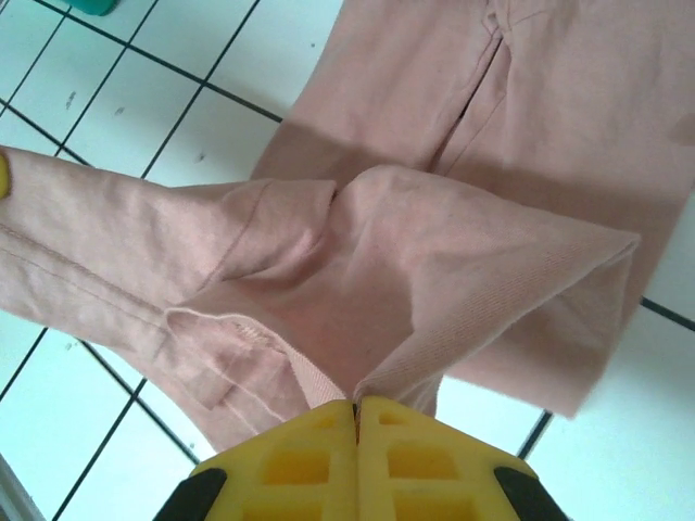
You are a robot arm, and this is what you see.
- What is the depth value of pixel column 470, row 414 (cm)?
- 20.3 centimeters
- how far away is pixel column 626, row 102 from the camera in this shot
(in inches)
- 8.3 inches
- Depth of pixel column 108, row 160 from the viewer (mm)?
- 329 millimeters
